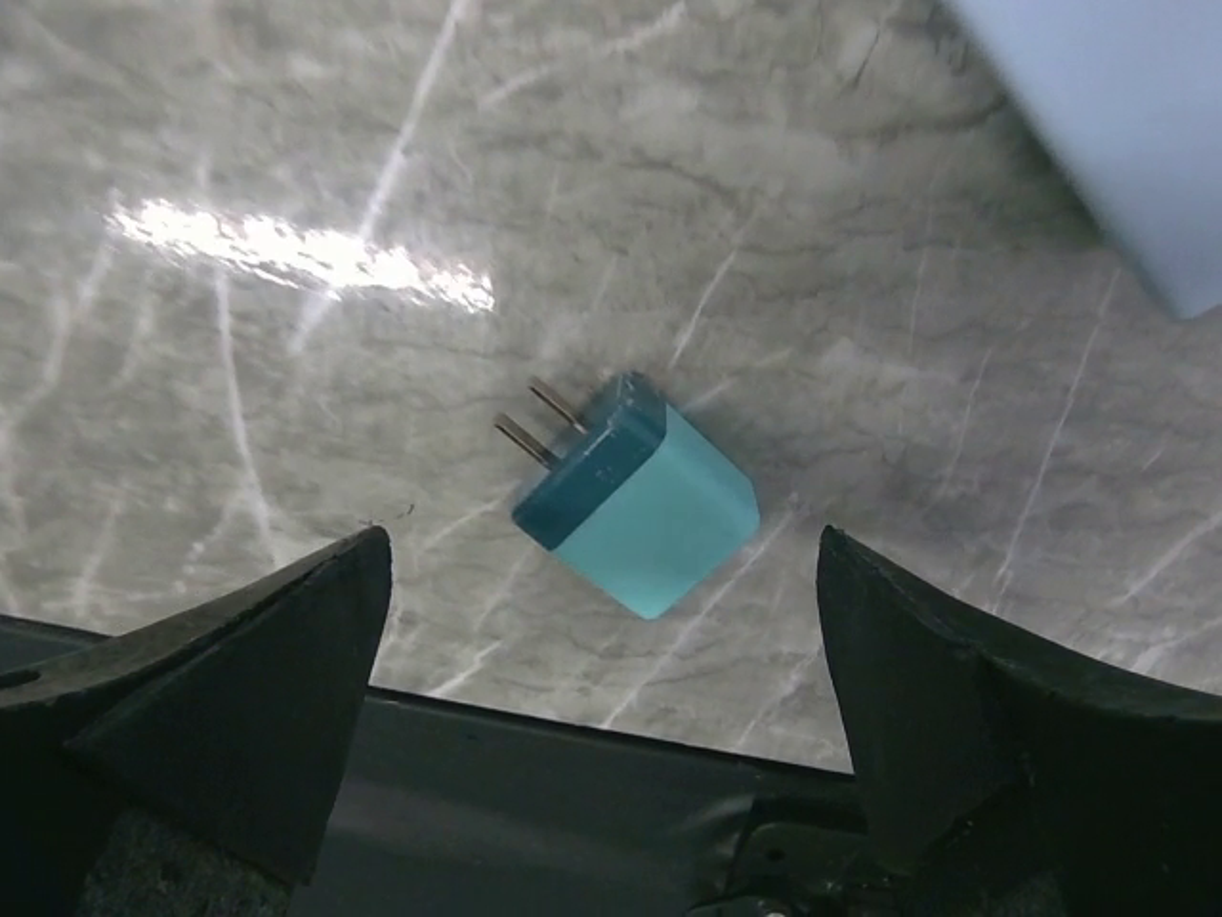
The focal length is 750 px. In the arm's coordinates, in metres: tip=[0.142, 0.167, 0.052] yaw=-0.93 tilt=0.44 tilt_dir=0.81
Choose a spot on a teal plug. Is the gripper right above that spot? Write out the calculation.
Teal plug: at (638, 501)
Spot straight below the gripper: (609, 500)
Offset right in the picture ≈ 0.007 m
Offset up in the picture ≈ 0.000 m
Picture right, in the arm's axes = (cos(yaw), sin(yaw)) = (cos(-0.93), sin(-0.93)) = (0.598, -0.802)
Picture up, in the arm's axes = (-sin(yaw), cos(yaw)) = (0.802, 0.598)
Move = offset right × picture right + offset up × picture up = 0.007 × (0.598, -0.802) + 0.000 × (0.802, 0.598) = (0.004, -0.006) m
Goal = tip + move = (0.142, 0.167) + (0.004, -0.006) = (0.146, 0.161) m
Distance to move = √(0.004² + (-0.006)²) = 0.007 m
Lined up (within 0.02 m)? 0.007 < 0.02, so yes
